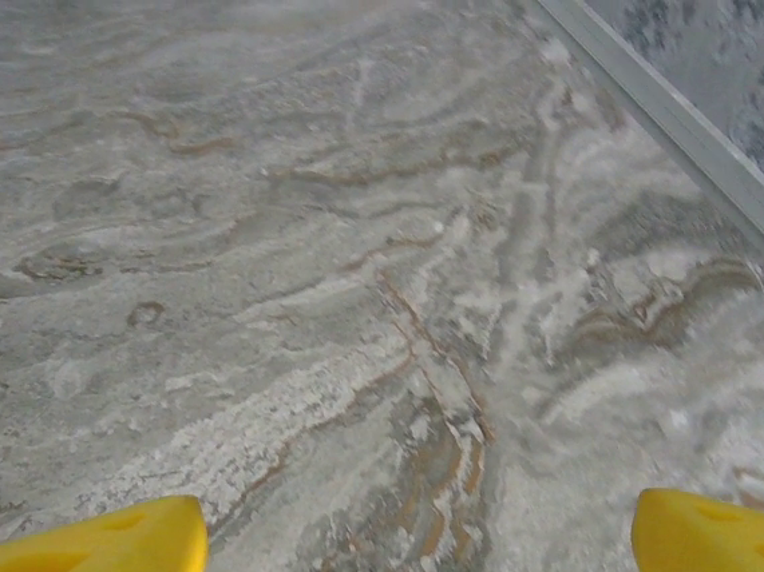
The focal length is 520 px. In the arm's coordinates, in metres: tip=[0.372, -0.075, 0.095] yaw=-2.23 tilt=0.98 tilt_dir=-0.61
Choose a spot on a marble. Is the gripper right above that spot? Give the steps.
Marble: at (345, 273)
Going straight down, the gripper lands at: (438, 564)
Offset right in the image ~ -0.033 m
Offset up in the image ~ 0.107 m
Image right, in the arm's axes = (cos(yaw), sin(yaw)) = (cos(-2.23), sin(-2.23)) = (-0.612, -0.790)
Image up, in the arm's axes = (-sin(yaw), cos(yaw)) = (0.790, -0.612)
Move = offset right * image right + offset up * image up = -0.033 * (-0.612, -0.790) + 0.107 * (0.790, -0.612) = (0.105, -0.039) m
Target = tip + move = (0.372, -0.075) + (0.105, -0.039) = (0.477, -0.114) m
Distance to move = sqrt(0.105**2 + (-0.039)**2) = 0.112 m
Lined up (within 0.02 m)? 0.112 >= 0.02, so no
